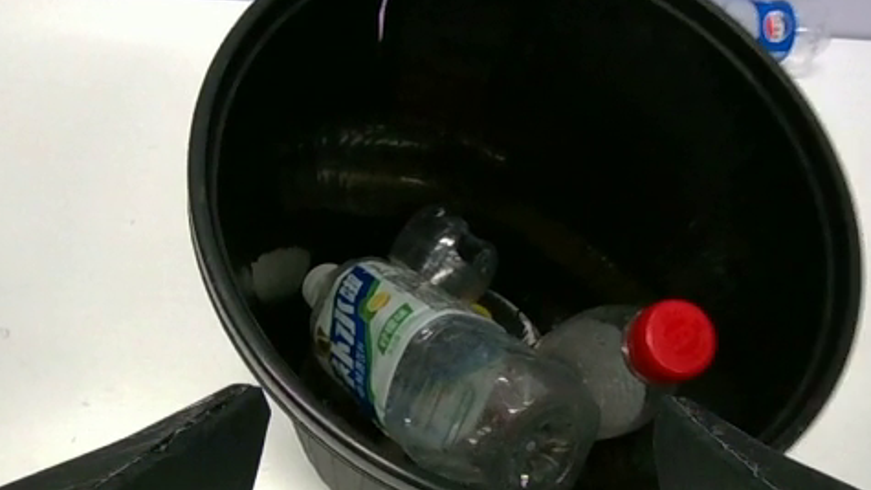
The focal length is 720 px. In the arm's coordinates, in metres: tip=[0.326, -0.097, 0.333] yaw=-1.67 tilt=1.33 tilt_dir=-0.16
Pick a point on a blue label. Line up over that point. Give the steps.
Blue label: at (360, 283)
Where the gripper would land: (418, 469)
Error right in the picture ≈ -0.016 m
Error up in the picture ≈ 0.119 m
Picture right, in the arm's axes = (cos(yaw), sin(yaw)) = (cos(-1.67), sin(-1.67)) = (-0.099, -0.995)
Picture up, in the arm's axes = (-sin(yaw), cos(yaw)) = (0.995, -0.099)
Move = error right × picture right + error up × picture up = -0.016 × (-0.099, -0.995) + 0.119 × (0.995, -0.099) = (0.120, 0.004) m
New position = tip + move = (0.326, -0.097) + (0.120, 0.004) = (0.446, -0.093) m
Distance to move = √(0.120² + 0.004²) = 0.120 m
Lined up before moving (within 0.02 m)? 0.120 ≥ 0.02, so no
